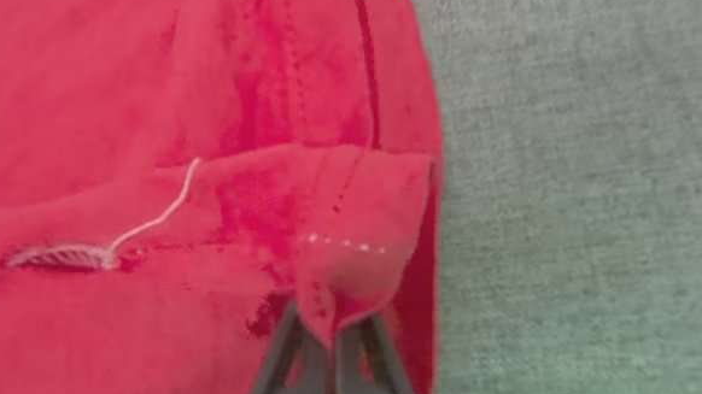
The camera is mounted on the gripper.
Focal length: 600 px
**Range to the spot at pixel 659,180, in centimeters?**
Around 11 cm.

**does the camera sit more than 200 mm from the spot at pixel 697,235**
No

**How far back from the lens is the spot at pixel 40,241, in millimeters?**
I'd estimate 132 mm.

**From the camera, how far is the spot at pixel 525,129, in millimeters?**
Somewhere near 117 mm.

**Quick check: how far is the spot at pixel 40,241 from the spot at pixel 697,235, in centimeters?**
Best guess: 13 cm.

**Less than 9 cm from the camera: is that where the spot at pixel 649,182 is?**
No

